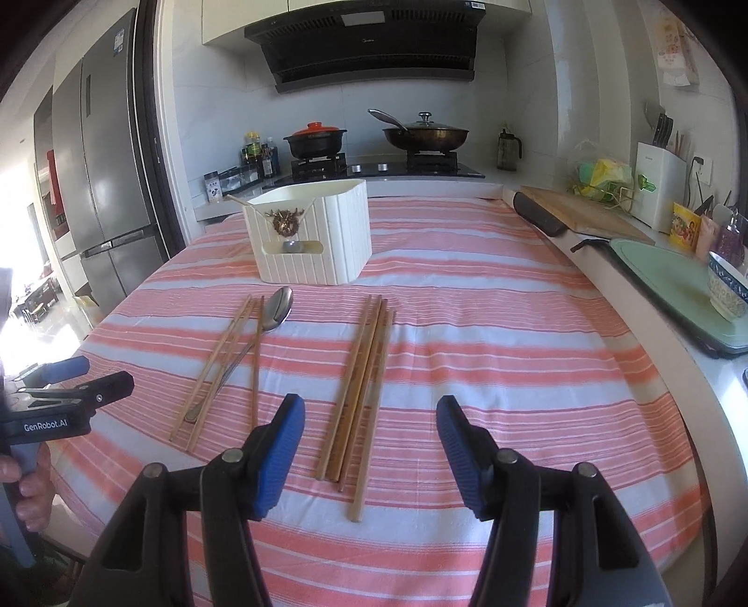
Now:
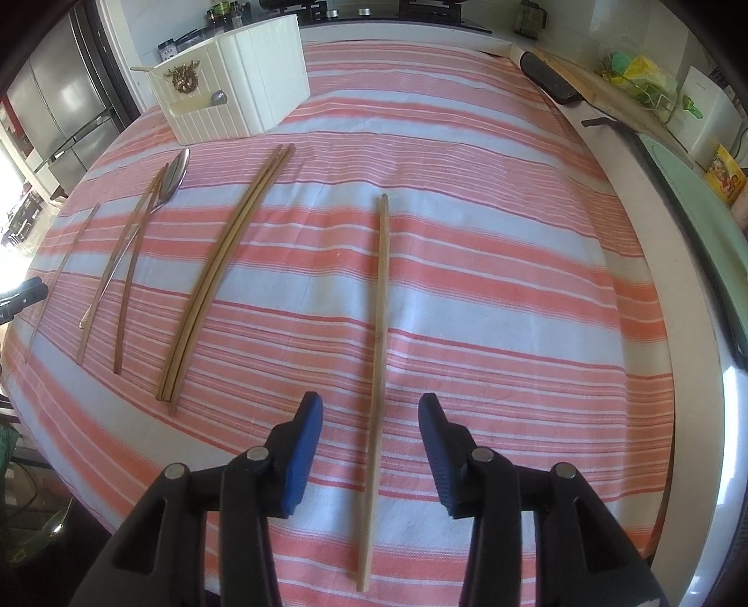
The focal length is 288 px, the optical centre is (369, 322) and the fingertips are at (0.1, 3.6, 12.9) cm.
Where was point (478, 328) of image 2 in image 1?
[542, 401]
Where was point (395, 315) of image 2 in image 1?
[494, 402]
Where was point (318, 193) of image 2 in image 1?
[415, 332]
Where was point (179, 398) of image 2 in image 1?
[347, 478]
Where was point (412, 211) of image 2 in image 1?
[483, 340]
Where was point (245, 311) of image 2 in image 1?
[391, 412]
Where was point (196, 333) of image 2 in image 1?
[355, 430]
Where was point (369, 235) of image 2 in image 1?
[462, 358]
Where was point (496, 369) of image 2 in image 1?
[559, 420]
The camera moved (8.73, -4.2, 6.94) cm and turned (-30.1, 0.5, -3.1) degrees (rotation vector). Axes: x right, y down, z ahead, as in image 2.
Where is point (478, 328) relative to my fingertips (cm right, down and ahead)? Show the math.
Match in image 1: (542, 401)
Lens distortion: too large to triangulate
Depth by eye ≈ 14.8 cm
Right of the camera ≈ 5.9 cm
Down from the camera ≈ 0.3 cm
Offset = (right, down, depth) - fingertips = (5.9, 0.3, 14.8) - (0.1, 3.6, 12.9) = (5.8, -3.3, 1.9) cm
Between the fingers? no
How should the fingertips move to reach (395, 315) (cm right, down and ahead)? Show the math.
Match in image 1: (494, 402)
Lens distortion: too large to triangulate
Depth by eye ≈ 15.3 cm
Right of the camera = (x - centre x) * depth / focal length = (395 - 369) * 15.3 / 288 = 1.4 cm
Down from the camera = (y - centre y) * depth / focal length = (315 - 322) * 15.3 / 288 = -0.4 cm
Offset = (right, down, depth) - fingertips = (1.4, -0.4, 15.3) - (0.1, 3.6, 12.9) = (1.3, -4.0, 2.4) cm
Between the fingers? no
